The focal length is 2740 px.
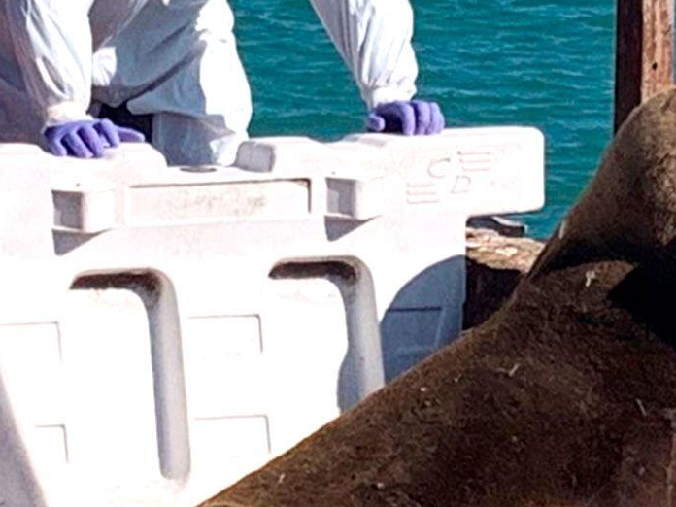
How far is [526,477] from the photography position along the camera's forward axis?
634 cm

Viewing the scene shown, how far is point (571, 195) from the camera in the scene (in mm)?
17550

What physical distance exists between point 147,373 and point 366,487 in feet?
2.15

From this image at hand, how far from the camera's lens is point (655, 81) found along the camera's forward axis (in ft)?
27.0

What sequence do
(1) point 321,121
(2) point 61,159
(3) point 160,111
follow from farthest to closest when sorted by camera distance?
1. (1) point 321,121
2. (3) point 160,111
3. (2) point 61,159

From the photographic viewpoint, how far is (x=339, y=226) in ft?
21.9

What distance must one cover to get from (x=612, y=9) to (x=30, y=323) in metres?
15.5

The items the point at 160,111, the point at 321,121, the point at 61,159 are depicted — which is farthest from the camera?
the point at 321,121

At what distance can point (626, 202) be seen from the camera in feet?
22.5

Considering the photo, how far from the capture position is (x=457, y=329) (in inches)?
274

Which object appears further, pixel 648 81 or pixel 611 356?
pixel 648 81

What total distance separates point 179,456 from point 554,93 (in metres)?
12.8

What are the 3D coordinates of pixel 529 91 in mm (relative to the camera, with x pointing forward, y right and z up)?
(19209, 1347, 1135)

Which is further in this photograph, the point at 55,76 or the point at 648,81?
the point at 648,81

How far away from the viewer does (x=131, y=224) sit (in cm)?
643

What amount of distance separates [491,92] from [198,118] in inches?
466

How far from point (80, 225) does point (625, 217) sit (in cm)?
142

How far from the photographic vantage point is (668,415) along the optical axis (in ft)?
21.4

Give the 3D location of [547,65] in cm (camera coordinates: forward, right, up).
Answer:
(1984, 152, 136)

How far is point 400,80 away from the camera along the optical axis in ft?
23.5

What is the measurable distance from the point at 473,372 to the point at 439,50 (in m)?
14.2

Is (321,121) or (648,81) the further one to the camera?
(321,121)

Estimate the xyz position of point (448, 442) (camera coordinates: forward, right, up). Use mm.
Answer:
(6315, 253, -433)
